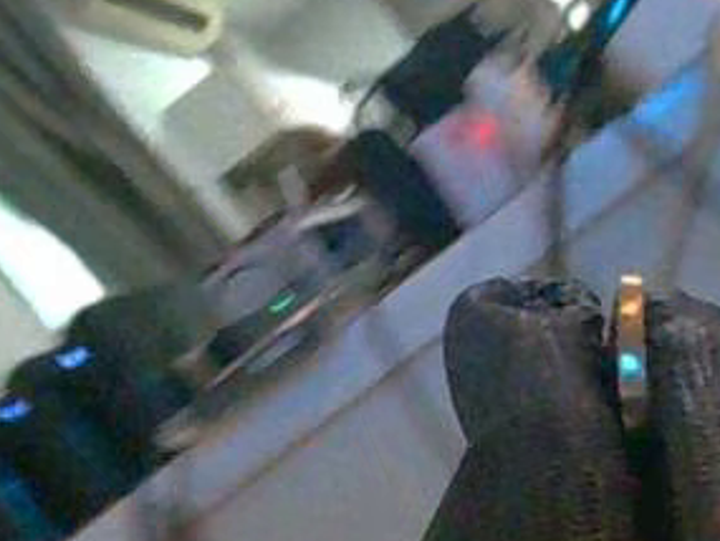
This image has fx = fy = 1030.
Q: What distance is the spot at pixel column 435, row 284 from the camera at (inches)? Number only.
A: 22.1
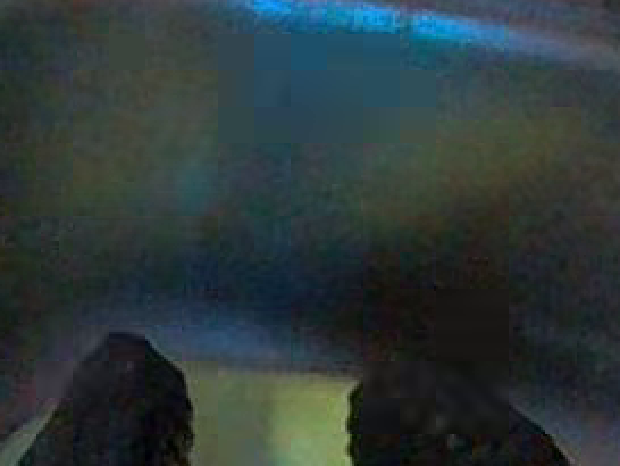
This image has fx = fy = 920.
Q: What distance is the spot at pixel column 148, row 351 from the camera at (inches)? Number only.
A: 3.6
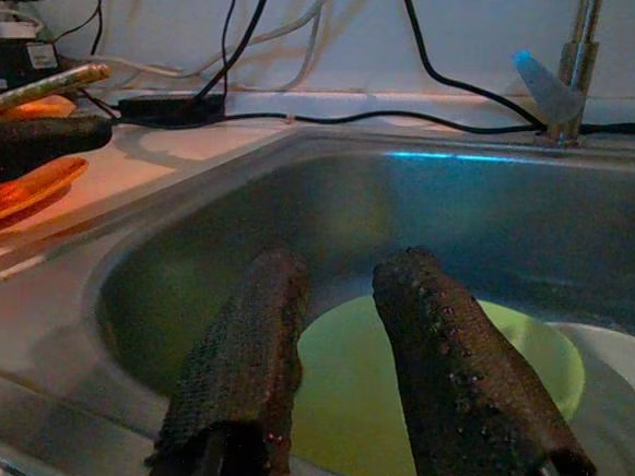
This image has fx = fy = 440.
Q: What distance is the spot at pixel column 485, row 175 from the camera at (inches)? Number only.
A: 16.0
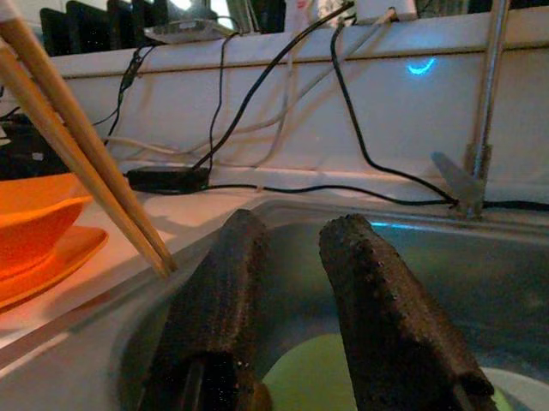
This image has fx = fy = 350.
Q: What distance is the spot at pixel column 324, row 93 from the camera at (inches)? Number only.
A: 18.9
